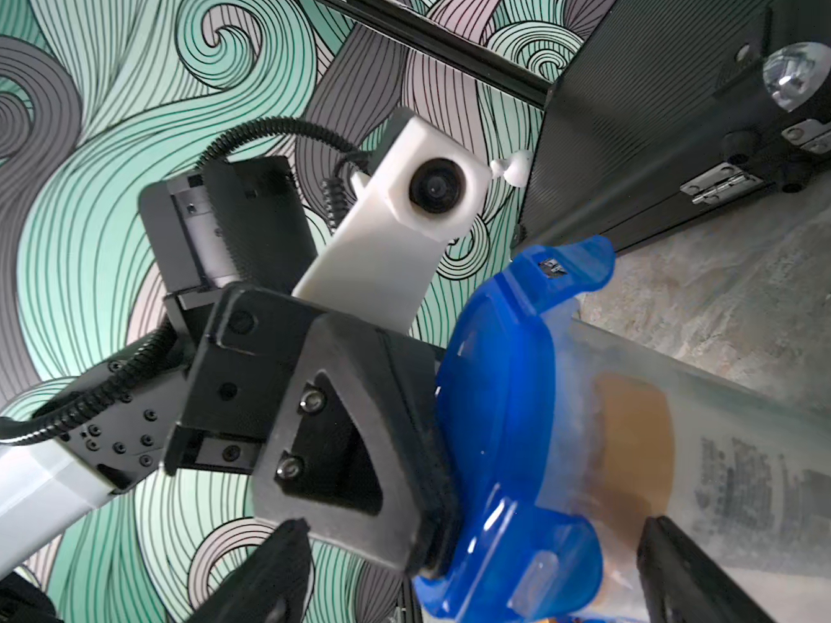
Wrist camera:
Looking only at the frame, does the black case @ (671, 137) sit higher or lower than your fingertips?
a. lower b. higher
b. higher

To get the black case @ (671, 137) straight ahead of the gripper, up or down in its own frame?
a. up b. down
a. up

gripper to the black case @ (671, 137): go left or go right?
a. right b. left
a. right

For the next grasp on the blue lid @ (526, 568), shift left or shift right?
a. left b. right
b. right

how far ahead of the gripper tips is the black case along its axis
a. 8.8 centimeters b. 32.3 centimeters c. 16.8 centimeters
c. 16.8 centimeters

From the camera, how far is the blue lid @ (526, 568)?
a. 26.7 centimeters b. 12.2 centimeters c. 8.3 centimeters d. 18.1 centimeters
c. 8.3 centimeters

